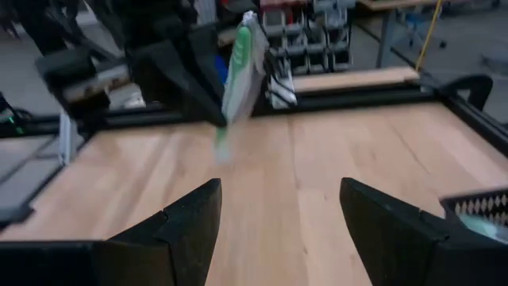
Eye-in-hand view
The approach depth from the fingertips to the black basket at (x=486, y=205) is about 13cm.
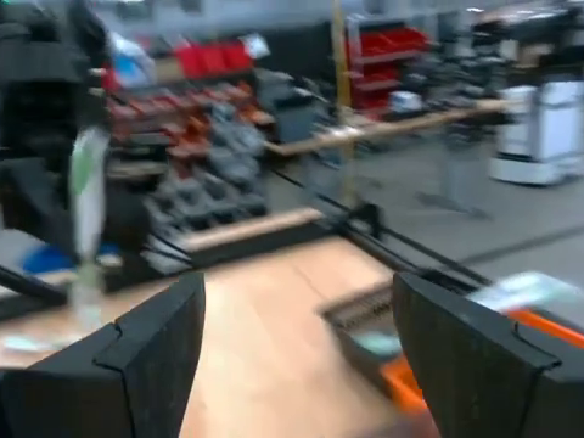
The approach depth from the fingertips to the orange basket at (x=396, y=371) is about 15cm.
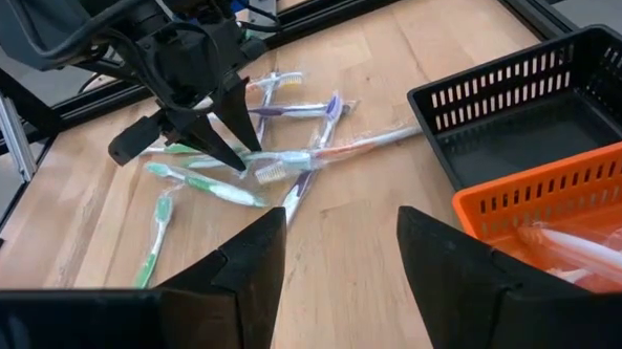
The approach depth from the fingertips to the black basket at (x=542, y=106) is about 19cm.
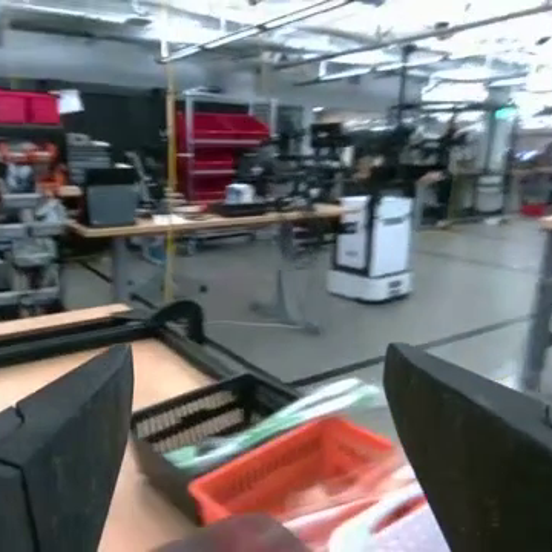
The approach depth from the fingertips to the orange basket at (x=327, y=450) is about 24cm.
